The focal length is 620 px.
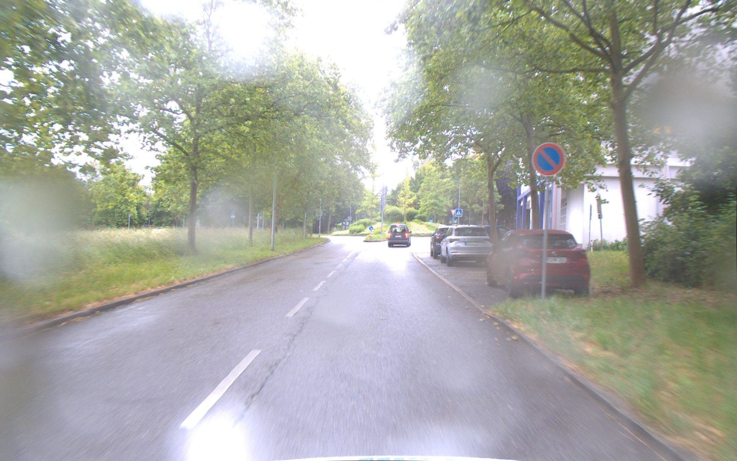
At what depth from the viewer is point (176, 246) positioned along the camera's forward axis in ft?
84.4

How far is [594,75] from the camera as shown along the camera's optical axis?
1654 cm

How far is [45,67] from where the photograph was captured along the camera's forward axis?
13337 mm

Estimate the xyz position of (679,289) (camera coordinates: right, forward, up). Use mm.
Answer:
(7207, 14634, -1410)

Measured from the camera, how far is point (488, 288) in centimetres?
1494

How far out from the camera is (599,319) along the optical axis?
348 inches

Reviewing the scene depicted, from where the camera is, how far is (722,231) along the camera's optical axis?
54.7 feet

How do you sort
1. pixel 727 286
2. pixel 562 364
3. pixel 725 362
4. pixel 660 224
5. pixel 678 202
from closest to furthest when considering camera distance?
pixel 725 362 → pixel 562 364 → pixel 727 286 → pixel 660 224 → pixel 678 202

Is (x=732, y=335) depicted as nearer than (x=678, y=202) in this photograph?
Yes

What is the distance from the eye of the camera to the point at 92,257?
60.2ft

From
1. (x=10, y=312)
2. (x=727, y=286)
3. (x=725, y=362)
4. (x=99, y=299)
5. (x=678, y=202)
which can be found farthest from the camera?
(x=678, y=202)

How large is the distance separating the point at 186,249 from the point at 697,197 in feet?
63.1

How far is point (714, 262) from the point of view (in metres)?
16.0

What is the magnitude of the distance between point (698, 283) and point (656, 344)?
11068mm

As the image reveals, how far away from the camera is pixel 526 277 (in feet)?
43.2

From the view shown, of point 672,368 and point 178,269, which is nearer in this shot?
point 672,368

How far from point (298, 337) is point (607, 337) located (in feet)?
13.2

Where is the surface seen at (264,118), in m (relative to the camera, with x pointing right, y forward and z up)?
(-5.00, 28.13, 4.67)

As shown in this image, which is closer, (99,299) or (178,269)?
(99,299)

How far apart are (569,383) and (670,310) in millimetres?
4579

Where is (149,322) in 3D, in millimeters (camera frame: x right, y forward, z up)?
(-3582, 9864, -1456)

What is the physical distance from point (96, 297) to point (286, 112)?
19.1 m

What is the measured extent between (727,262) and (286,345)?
40.5 ft
